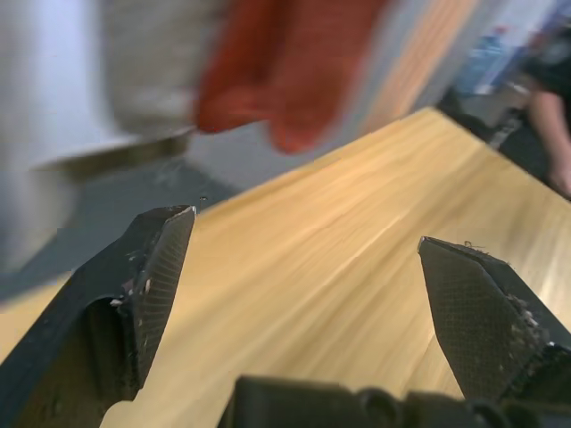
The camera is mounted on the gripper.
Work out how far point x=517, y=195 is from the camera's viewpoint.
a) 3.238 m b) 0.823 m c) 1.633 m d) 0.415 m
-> d) 0.415 m
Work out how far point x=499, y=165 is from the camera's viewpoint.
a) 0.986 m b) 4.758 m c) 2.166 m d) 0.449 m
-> d) 0.449 m
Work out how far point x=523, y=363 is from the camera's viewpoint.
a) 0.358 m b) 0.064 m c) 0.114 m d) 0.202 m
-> b) 0.064 m
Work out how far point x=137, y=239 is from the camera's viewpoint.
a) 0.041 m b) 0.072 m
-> b) 0.072 m
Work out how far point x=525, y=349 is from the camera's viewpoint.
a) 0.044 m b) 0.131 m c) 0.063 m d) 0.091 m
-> c) 0.063 m
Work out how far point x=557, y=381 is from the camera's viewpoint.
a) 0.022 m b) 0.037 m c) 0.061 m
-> c) 0.061 m
